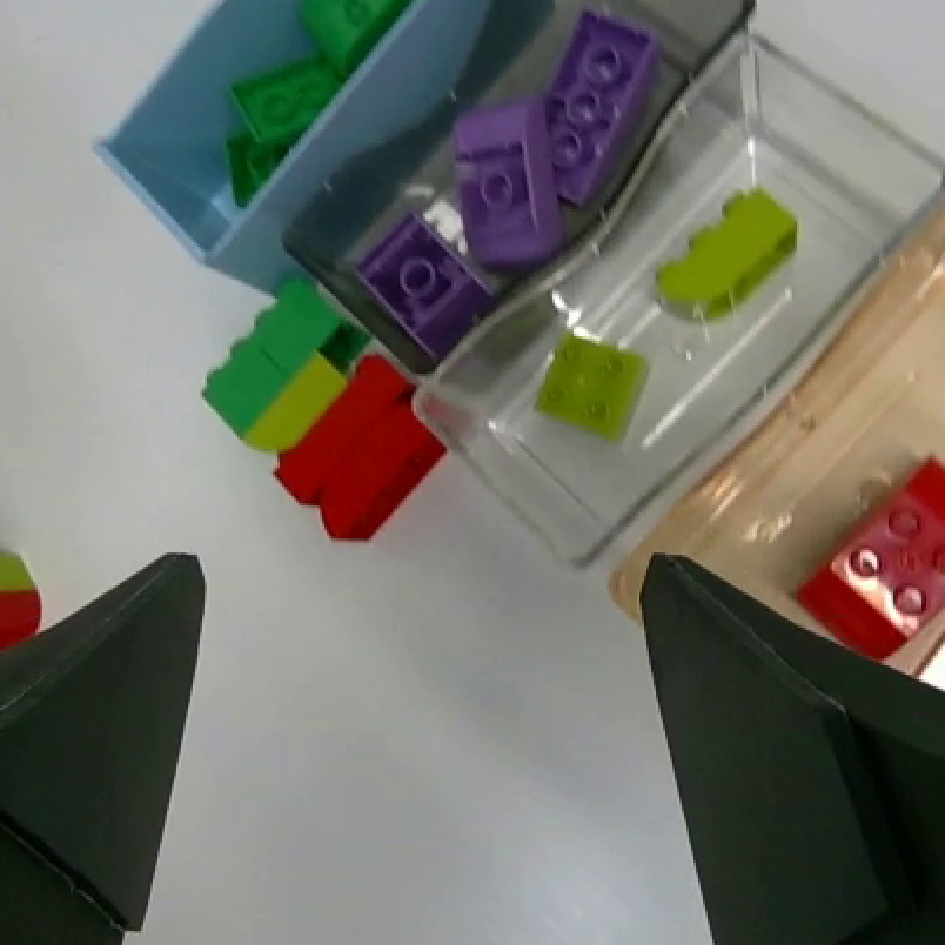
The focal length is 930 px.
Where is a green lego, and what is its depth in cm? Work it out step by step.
Position in the image: (595, 381)
Edges: (551, 368), (636, 402)
Span in pixels = √((636 - 551)² + (402 - 368)²) = 92 px
True span ≈ 3.3 cm
Depth = focal length · true span / span in pixels = 930 · 3.3 / 92 = 33.4 cm
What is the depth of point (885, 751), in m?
0.07
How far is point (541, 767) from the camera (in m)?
0.34
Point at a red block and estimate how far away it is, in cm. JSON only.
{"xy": [929, 541], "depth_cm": 27.1}
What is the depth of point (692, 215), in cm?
34.6
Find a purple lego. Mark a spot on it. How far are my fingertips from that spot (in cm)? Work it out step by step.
Where the fingertips would meet: pixel (420, 576), depth ≈ 14.9 cm
Purple lego: pixel (605, 76), depth ≈ 33.9 cm
Ahead = object depth - fingertip depth = 33.9 - 14.9 = 19.0 cm
Right of the fingertips ≈ 6.4 cm
Down from the fingertips ≈ -15.6 cm
Distance = √(ahead² + right² + down²) = √(19.0² + 6.4² + (-15.6)²) = 25.4 cm
